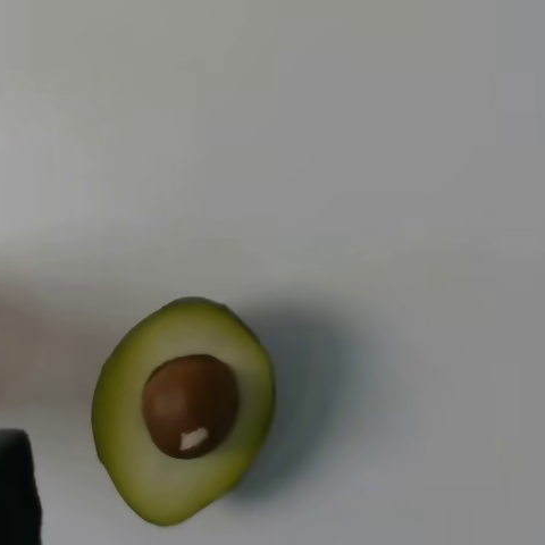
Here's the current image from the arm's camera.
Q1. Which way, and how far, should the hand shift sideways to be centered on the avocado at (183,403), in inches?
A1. left: 1.4 inches

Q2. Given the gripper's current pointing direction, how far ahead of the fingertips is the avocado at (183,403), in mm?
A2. about 105 millimetres

